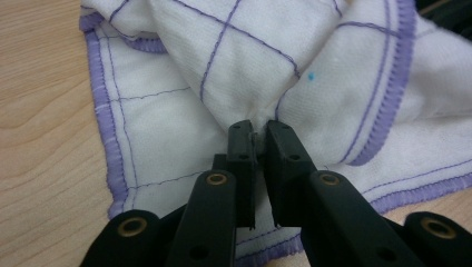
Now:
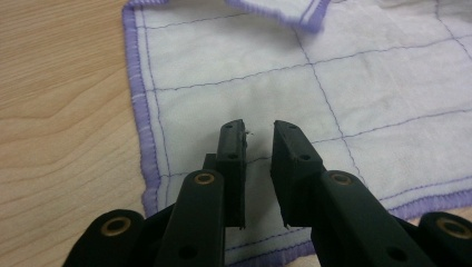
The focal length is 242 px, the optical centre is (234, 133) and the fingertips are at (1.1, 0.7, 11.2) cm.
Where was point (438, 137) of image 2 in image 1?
[403, 133]
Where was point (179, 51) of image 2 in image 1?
[144, 59]
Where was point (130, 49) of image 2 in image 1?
[94, 61]
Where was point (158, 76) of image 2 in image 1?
[123, 85]
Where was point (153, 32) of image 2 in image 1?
[115, 42]
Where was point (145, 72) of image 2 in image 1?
[109, 83]
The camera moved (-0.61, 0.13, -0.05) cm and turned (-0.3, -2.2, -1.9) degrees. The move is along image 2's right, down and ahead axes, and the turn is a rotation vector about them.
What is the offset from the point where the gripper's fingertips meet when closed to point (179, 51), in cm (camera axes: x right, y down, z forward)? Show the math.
In image 1: (144, 59)
Lens distortion: too large to triangulate
Depth by eye ≈ 13.5 cm
Right of the camera = (x - centre x) * depth / focal length = (179 - 234) * 13.5 / 242 = -3.1 cm
Down from the camera = (y - centre y) * depth / focal length = (51 - 133) * 13.5 / 242 = -4.6 cm
Offset = (right, down, depth) - fingertips = (-3.1, -4.6, 13.5) - (1.1, 0.7, 11.2) = (-4.2, -5.3, 2.3) cm
Between the fingers? no
